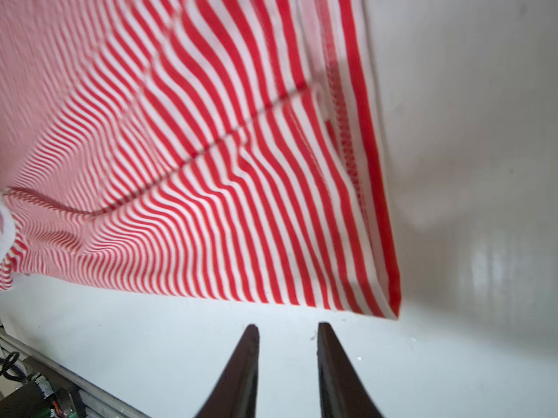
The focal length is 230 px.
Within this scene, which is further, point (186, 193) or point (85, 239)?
point (85, 239)

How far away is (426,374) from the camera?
0.333 ft

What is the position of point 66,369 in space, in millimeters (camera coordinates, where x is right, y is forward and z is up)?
(-334, 386, -236)

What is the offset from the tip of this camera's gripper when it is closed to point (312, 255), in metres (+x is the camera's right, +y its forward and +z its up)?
(0.014, 0.017, 0.027)

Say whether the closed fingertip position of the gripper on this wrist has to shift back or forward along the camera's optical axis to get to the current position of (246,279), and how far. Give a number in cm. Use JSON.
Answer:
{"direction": "forward", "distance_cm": 4.2}

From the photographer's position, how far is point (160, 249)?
0.171m

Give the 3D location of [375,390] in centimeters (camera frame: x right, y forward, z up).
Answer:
(4.8, 11.6, -8.4)

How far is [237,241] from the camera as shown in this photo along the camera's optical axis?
0.436 feet

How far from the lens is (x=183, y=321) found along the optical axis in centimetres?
18.3

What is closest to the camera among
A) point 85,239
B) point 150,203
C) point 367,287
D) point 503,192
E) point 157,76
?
point 503,192

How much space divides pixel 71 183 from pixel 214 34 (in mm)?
191

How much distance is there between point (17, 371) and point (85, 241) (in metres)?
0.480

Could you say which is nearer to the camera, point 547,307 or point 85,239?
point 547,307

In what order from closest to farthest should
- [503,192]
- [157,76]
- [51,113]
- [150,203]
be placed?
1. [503,192]
2. [157,76]
3. [150,203]
4. [51,113]

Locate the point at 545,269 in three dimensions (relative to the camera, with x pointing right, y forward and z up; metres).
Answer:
(0.087, 0.073, -0.019)

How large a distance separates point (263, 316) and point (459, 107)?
0.431ft

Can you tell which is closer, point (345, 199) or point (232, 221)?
point (345, 199)

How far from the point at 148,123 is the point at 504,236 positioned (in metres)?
0.172

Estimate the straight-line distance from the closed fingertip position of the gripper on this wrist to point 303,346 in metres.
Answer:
0.044

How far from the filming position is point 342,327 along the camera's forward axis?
11.6cm

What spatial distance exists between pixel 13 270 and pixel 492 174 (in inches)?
21.69

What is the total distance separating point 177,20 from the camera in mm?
108

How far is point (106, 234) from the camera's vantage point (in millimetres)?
199

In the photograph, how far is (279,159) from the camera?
10.4 centimetres

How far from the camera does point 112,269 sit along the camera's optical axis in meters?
0.212

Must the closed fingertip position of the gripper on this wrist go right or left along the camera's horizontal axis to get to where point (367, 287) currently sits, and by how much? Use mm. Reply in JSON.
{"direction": "right", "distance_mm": 37}

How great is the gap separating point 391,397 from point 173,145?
16.5 centimetres
